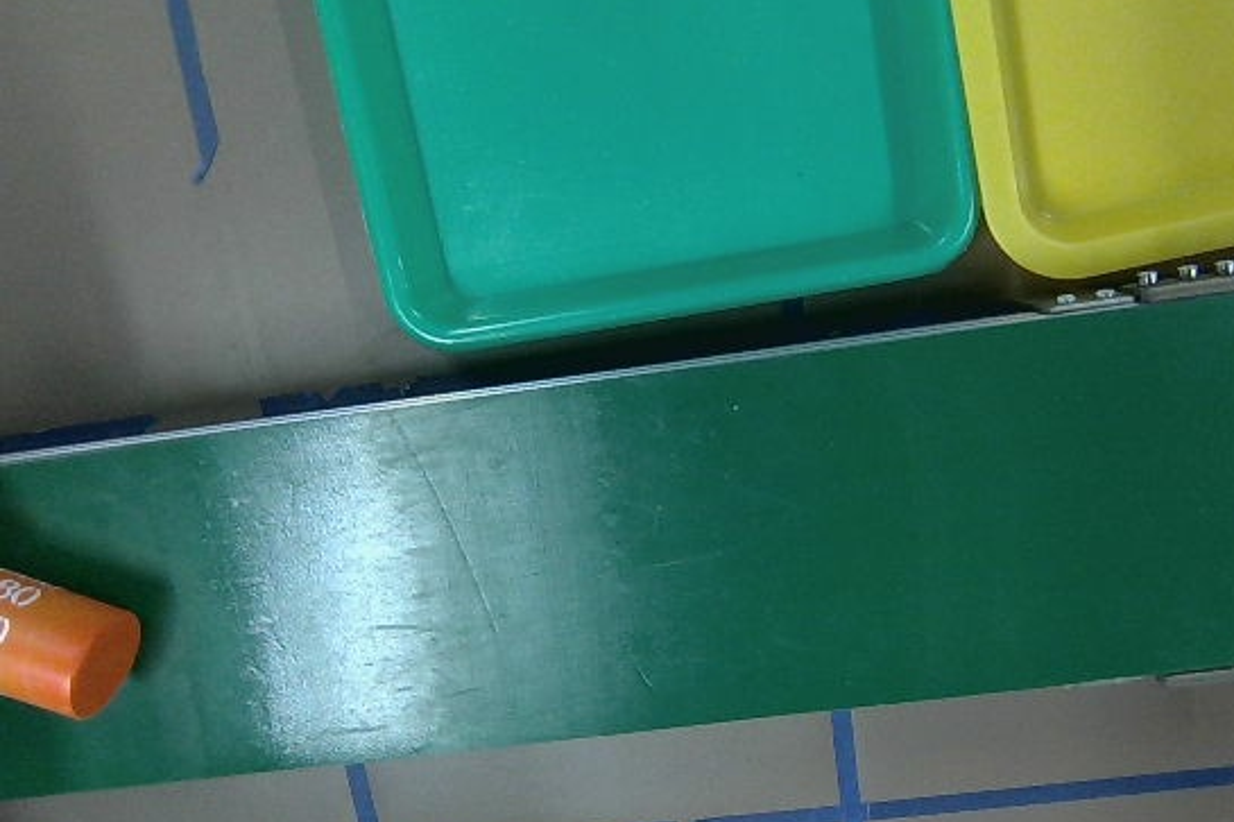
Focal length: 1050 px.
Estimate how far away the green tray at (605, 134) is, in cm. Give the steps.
Physical size ≈ 24.7 cm
Edges: (352, 152), (955, 61)
Size in pixels = √((955 − 352)² + (152 − 61)²) = 610 px
Depth = focal length × physical size / size in pixels = 1050 × 24.7 / 610 = 42.5 cm
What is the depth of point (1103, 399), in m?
0.401
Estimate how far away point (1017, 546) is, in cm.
41.6
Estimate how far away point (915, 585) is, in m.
0.422
